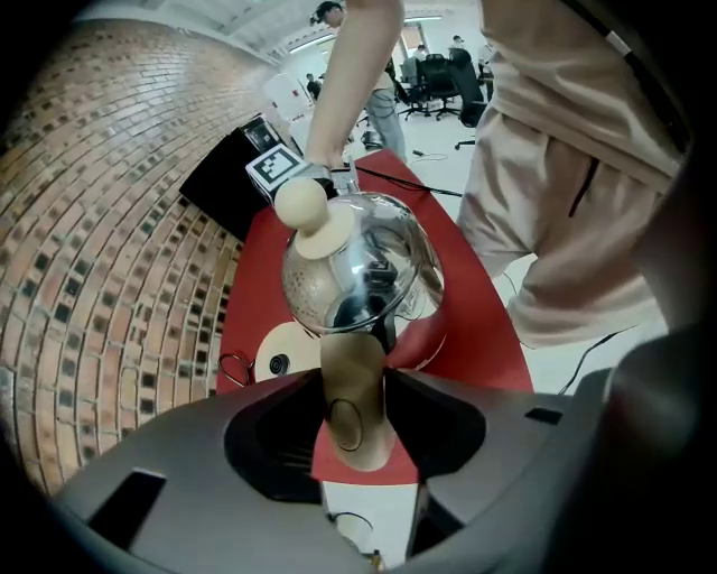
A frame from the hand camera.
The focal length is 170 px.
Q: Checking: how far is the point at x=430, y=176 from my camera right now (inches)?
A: 59.8 inches
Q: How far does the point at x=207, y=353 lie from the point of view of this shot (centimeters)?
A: 48.3 centimeters
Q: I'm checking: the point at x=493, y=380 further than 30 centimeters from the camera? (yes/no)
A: No
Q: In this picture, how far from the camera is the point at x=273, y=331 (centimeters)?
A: 29.5 centimeters
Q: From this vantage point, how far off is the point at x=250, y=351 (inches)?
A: 12.4 inches
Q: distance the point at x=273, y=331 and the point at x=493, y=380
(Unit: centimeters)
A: 35.9 centimeters
